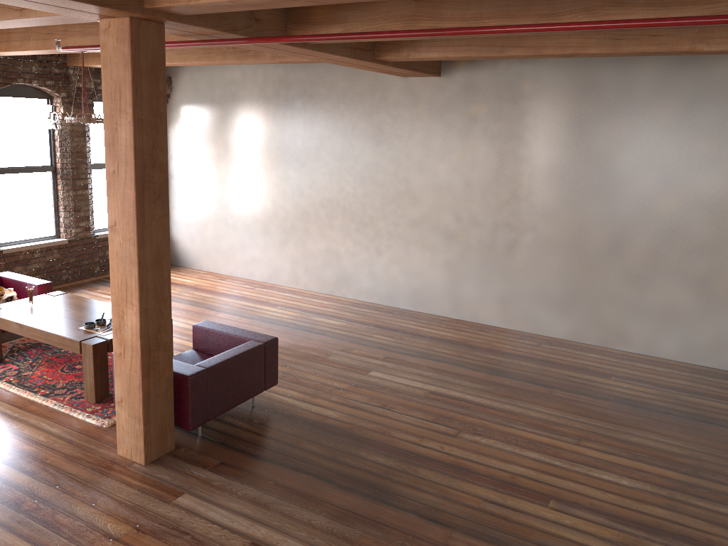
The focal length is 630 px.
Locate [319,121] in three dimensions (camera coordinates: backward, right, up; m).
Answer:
(-8.88, -0.63, 1.73)

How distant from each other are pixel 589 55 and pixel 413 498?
3962mm

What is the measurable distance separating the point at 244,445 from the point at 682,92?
18.3ft

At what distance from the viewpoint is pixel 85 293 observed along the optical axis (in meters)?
8.84

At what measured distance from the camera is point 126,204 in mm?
4218

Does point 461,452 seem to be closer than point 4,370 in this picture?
Yes

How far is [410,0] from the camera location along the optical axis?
4.55 m

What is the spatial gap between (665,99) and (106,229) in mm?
8017

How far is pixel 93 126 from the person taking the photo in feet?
21.2

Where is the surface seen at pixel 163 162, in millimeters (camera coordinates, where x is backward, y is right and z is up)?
(-4329, -1380, 560)

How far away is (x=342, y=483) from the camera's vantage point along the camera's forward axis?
4.39 metres

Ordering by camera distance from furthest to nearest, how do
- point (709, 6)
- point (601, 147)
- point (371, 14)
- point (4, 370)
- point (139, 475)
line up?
point (601, 147) → point (4, 370) → point (371, 14) → point (139, 475) → point (709, 6)

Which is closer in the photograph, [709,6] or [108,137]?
[709,6]

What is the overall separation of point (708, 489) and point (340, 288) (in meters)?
5.52

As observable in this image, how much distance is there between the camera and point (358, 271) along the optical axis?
8.92 meters

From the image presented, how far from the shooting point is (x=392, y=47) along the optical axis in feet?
20.6

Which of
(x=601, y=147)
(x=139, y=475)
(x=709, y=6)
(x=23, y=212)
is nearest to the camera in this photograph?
(x=709, y=6)

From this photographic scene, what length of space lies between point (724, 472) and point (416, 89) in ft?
17.7

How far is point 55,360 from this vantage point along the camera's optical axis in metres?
6.37

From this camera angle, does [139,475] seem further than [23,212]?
No

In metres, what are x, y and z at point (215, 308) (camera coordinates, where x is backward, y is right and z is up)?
(-8.38, -1.97, -0.86)

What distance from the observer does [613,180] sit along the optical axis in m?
7.06

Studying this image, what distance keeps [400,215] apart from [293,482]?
15.3ft
